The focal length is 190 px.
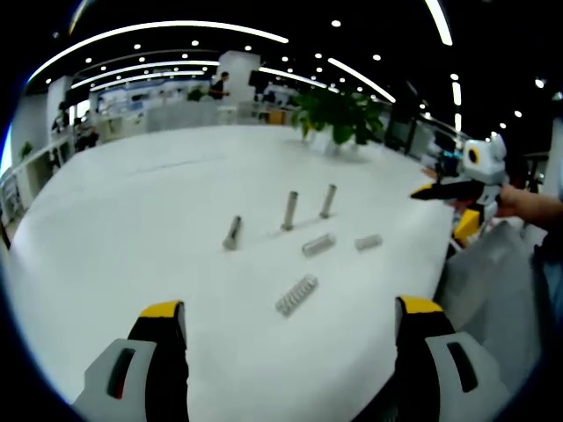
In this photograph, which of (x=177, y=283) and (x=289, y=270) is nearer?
(x=177, y=283)

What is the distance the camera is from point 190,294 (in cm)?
15.7

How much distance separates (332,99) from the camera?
0.567m

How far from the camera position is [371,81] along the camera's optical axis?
13.079ft

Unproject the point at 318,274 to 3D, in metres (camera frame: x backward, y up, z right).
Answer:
(-0.210, -0.070, 0.038)

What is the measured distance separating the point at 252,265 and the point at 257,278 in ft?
0.059

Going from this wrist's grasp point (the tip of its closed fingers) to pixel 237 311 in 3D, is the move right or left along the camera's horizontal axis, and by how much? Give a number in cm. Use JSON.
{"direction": "left", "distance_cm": 4.9}

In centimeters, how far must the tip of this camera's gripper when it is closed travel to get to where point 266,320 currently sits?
5.7

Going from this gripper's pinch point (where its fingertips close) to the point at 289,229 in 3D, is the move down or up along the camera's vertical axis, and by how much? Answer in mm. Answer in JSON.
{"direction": "up", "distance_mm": 39}

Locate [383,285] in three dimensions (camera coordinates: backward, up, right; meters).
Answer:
(-0.205, -0.090, 0.125)

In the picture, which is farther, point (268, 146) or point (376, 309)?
point (268, 146)

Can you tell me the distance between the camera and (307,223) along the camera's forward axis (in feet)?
0.957

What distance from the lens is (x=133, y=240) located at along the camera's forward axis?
0.620ft

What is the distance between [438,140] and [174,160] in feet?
18.057

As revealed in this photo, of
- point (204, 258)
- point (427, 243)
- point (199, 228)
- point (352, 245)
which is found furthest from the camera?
point (427, 243)

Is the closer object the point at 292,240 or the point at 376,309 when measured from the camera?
the point at 376,309

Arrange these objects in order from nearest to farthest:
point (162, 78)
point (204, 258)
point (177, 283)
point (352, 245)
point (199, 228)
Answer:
point (177, 283) → point (204, 258) → point (199, 228) → point (352, 245) → point (162, 78)

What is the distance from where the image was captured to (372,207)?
0.385 meters

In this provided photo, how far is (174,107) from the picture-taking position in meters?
0.784

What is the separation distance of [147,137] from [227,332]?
949 mm

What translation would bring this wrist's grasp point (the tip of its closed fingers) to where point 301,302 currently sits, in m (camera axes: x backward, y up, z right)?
(-0.059, -0.030, 0.011)

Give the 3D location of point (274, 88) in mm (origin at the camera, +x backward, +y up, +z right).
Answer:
(-4635, 3796, -347)

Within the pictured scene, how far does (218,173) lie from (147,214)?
195 millimetres

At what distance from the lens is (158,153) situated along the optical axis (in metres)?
0.476

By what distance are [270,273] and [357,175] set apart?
47.6 cm

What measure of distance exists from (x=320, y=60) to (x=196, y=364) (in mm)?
6053

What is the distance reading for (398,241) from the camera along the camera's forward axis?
0.956ft
